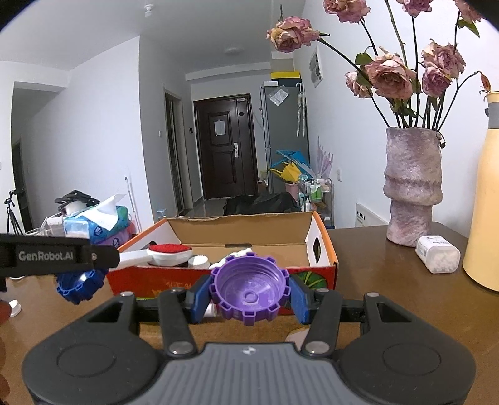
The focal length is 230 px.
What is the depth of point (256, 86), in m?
4.06
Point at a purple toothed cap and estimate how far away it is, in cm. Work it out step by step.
Location: (249, 288)
Edges: (211, 297), (287, 281)
Apparent size = sqrt((287 - 211)**2 + (297 - 281)**2) = 78 px
True size ~ 4.6 cm
Depth = focal length * true size / apparent size = 230 * 4.6 / 78 = 13.6 cm
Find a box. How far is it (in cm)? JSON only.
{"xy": [324, 240], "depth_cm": 32.1}
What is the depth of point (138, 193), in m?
2.60
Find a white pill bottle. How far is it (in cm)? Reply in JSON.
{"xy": [437, 254], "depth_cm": 29.2}
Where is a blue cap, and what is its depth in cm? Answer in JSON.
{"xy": [79, 285], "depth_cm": 14.0}
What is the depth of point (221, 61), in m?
3.52
